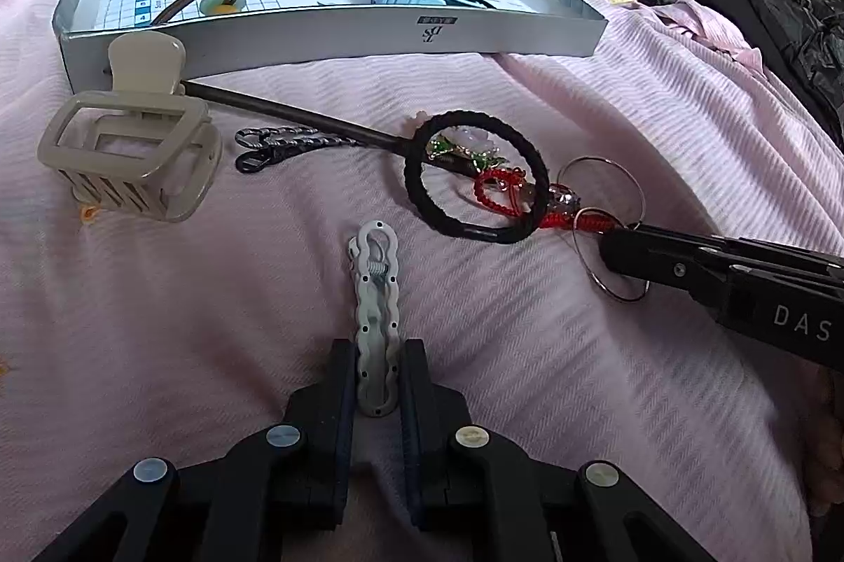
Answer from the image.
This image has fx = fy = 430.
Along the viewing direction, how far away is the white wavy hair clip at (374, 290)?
Estimated at 12.1 cm.
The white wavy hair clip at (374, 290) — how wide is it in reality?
Close to 1.2 cm.
